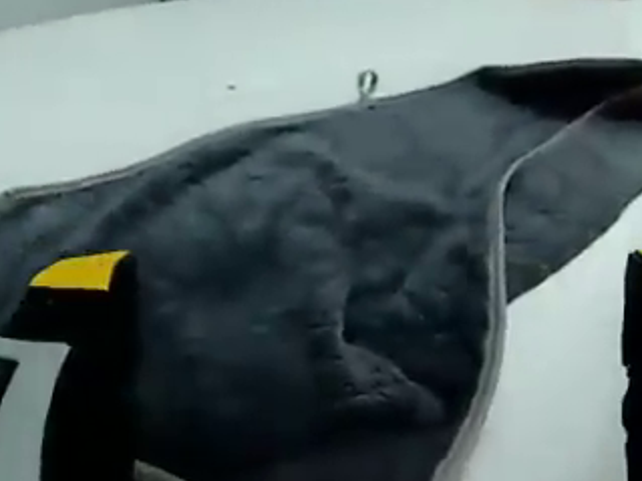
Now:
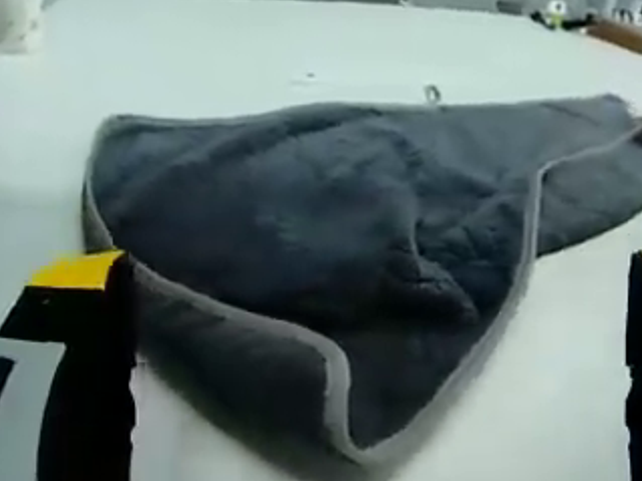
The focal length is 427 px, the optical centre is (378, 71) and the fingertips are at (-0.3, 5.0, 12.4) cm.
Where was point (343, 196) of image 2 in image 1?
[256, 261]
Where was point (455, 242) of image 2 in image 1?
[400, 316]
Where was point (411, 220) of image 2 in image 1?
[340, 294]
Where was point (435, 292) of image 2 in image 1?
[378, 403]
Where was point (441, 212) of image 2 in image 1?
[382, 265]
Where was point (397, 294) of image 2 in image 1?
[329, 416]
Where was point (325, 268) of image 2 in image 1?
[236, 384]
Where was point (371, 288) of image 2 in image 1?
[295, 412]
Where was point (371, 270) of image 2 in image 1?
[293, 384]
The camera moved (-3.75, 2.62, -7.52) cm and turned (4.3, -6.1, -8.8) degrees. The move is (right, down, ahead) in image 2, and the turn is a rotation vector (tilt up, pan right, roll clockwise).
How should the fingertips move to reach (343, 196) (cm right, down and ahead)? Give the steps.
In image 1: (256, 261)
Lens distortion: too large to triangulate
Estimated depth: about 29.5 cm
Right of the camera: about -2.6 cm
Down from the camera: about 8.9 cm
Offset = (right, down, depth) - fingertips = (-2.6, 8.9, 29.5) - (-0.3, 5.0, 12.4) = (-2.3, 3.9, 17.1) cm
Would closing now pinch that exact spot? no
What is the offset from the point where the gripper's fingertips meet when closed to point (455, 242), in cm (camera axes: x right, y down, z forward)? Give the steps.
In image 1: (400, 316)
Lens distortion: too large to triangulate
Estimated depth: about 24.0 cm
Right of the camera: about 4.6 cm
Down from the camera: about 10.3 cm
Offset = (right, down, depth) - fingertips = (4.6, 10.3, 24.0) - (-0.3, 5.0, 12.4) = (4.9, 5.3, 11.6) cm
Would closing now pinch that exact spot? no
